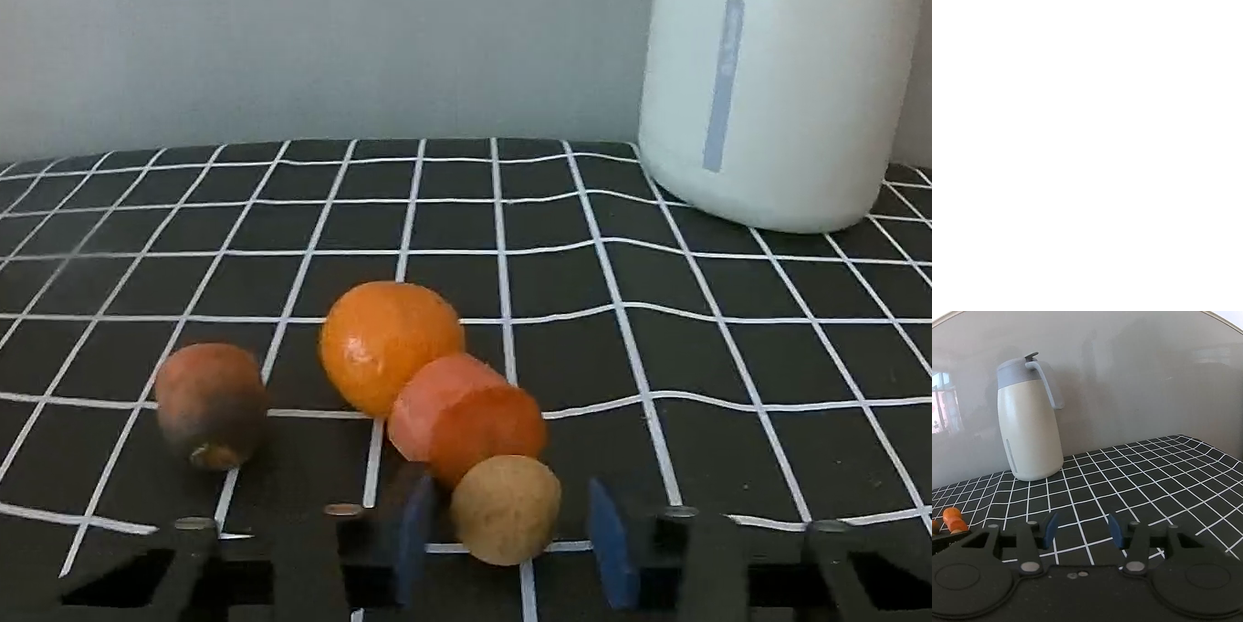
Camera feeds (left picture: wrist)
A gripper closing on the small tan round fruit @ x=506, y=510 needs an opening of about 2.3 centimetres.
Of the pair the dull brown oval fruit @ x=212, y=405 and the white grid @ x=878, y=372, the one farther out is the white grid.
